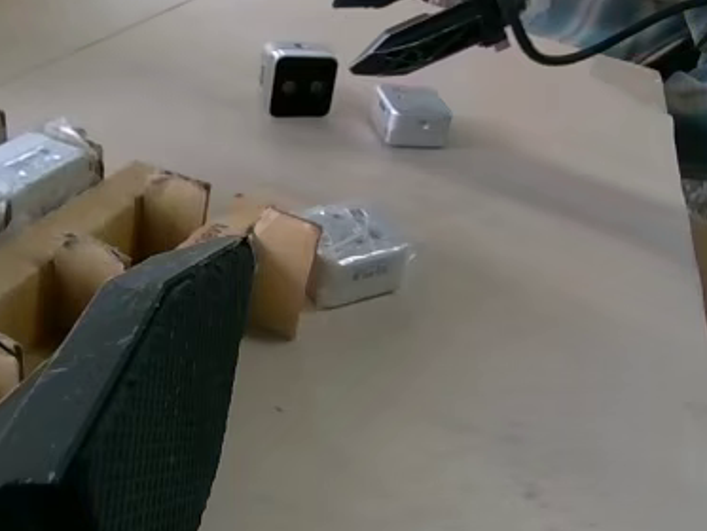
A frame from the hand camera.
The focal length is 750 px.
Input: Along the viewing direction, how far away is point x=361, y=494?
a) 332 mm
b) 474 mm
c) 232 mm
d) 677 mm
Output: c
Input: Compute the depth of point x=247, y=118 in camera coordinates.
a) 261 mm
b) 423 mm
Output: b
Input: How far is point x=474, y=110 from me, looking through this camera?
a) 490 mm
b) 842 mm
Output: a
